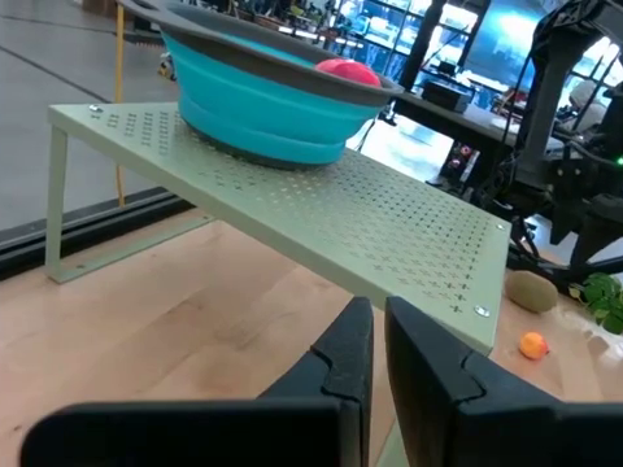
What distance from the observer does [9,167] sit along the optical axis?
6.939 feet

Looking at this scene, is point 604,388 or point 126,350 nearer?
point 126,350

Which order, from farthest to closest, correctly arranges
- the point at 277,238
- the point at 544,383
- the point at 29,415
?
the point at 544,383 > the point at 29,415 > the point at 277,238

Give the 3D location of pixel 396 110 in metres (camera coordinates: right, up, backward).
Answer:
(0.255, 0.366, -1.245)

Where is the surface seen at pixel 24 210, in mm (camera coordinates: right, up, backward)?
(-1232, 97, -1869)

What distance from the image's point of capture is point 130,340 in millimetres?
338

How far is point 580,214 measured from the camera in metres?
0.544

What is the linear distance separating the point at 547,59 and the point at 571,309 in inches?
15.76

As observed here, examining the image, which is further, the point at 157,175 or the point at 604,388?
the point at 604,388

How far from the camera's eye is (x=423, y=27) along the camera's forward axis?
3.936 ft

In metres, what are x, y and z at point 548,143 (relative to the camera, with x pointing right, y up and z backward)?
(0.391, 0.149, -0.669)

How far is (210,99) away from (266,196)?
80 millimetres

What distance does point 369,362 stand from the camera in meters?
0.072

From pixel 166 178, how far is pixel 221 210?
44 mm

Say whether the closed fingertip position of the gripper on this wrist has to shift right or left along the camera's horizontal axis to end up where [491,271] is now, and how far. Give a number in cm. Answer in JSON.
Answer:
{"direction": "right", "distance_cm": 10.6}

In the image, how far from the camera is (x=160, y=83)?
4.151 metres

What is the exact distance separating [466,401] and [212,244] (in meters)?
0.454

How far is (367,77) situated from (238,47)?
10.9 centimetres

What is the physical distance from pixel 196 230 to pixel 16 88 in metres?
3.254

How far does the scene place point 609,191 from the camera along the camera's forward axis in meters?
0.487

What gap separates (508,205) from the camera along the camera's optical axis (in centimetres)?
67.5

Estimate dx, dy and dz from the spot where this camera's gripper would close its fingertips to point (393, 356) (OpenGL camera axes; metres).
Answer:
(0.001, -0.007, 0.017)

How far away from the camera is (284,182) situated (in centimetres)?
30.4

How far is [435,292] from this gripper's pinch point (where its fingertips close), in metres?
0.135

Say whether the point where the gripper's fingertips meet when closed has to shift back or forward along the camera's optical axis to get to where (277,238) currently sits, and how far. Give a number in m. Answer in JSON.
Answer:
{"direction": "forward", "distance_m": 0.132}

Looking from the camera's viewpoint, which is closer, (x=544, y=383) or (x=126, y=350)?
(x=126, y=350)

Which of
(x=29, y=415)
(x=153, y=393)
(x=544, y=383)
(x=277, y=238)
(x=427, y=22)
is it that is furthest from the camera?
(x=427, y=22)
